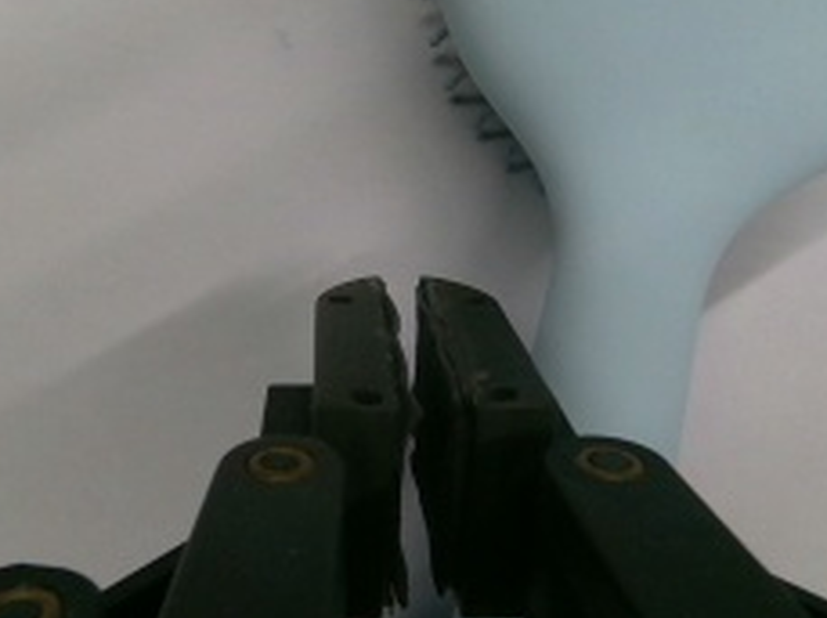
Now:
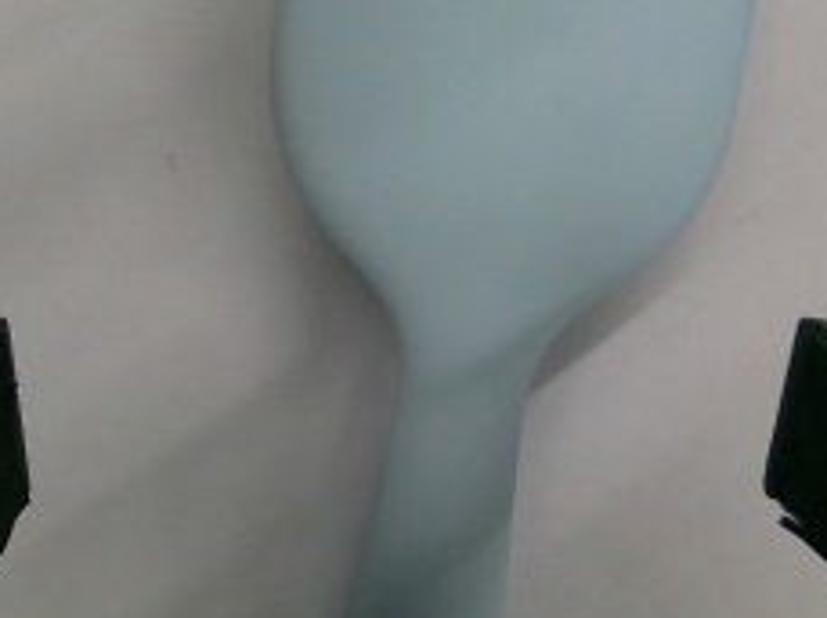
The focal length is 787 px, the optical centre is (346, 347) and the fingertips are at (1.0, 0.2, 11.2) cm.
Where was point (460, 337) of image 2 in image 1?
[645, 207]
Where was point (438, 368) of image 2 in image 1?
[617, 237]
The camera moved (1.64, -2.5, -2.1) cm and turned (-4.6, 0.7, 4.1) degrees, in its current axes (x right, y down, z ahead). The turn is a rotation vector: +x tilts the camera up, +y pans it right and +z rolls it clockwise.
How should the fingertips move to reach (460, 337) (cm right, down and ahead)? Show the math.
Same point in image 1: (645, 207)
Lens distortion: small
Corrected for the turn = (645, 207) rotated by (4.6, -0.7, -4.1) degrees = (626, 120)
Parallax in y = 120 - 337 = -217 px
Pixels from centre = 120 - 347 = -227 px
Depth = (focal length · move down - pixels from centre · move ahead) / parallax = (787 · (-2.5) - (-227) · (-2.1)) / (-217) = (-1967.5 - 476.7) / (-217) = -2444.2 / (-217) = 11.3 cm
Right of the camera = (x - centre x) · depth / focal length = (460 - 346) · 11.3 / 787 = 1.6 cm
Down from the camera = (y - centre y) · depth / focal length = (337 - 347) · 11.3 / 787 = -0.1 cm
From the fingertips = (right, down, depth) - fingertips = (1.6, -0.1, 11.3) - (1.0, 0.2, 11.2) = (0.6, -0.3, 0.1) cm
Between the fingers? yes
